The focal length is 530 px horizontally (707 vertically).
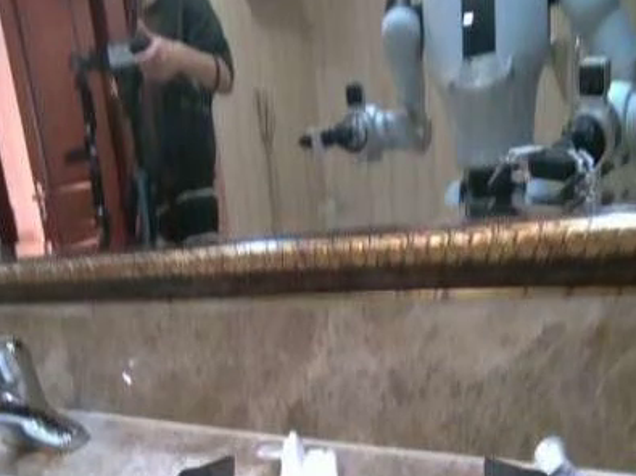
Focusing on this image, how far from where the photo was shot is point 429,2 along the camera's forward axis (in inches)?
51.20

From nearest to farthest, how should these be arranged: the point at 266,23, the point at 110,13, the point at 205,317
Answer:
the point at 205,317, the point at 110,13, the point at 266,23

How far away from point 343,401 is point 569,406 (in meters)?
0.225

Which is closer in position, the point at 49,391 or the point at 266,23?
the point at 49,391

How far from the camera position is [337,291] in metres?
0.548

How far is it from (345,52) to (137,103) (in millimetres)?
1745

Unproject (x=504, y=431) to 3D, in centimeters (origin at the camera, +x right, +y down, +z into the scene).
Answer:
(17.9, 13.9, 48.6)

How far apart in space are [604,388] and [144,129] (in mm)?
1557

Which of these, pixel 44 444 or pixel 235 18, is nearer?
pixel 44 444

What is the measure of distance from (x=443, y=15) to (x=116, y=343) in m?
0.945

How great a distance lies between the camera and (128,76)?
5.364 feet

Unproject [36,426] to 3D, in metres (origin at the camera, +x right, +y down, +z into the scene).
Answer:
(-0.364, 0.184, 0.671)

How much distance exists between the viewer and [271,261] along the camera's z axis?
0.562 metres

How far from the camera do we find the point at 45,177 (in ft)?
8.701

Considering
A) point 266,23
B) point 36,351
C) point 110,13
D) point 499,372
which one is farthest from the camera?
point 266,23

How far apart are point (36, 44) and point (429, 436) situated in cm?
264.1

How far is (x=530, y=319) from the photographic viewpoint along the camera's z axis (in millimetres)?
464

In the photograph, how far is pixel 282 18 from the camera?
2.998 meters

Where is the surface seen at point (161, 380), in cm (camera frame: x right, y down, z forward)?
(-20.4, 14.0, 68.0)

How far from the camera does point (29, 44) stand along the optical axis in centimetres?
259.4

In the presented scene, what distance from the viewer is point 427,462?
0.514 meters

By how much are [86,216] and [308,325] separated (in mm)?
2196

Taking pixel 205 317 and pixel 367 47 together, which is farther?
pixel 367 47
